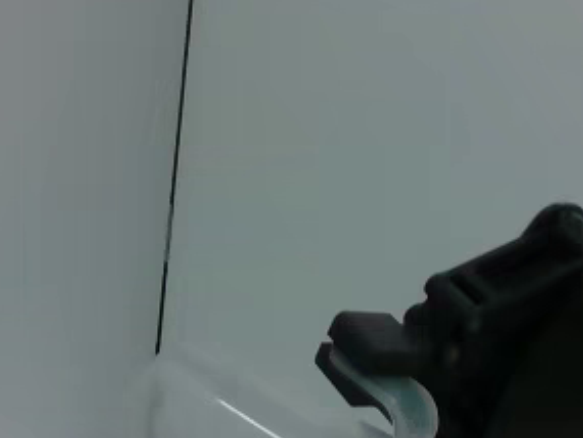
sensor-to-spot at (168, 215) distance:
947 mm.
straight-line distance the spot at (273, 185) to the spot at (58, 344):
207 mm.
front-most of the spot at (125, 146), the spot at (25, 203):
The spot at (25, 203).
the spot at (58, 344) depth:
809 mm.
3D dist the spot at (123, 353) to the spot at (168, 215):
113 mm.
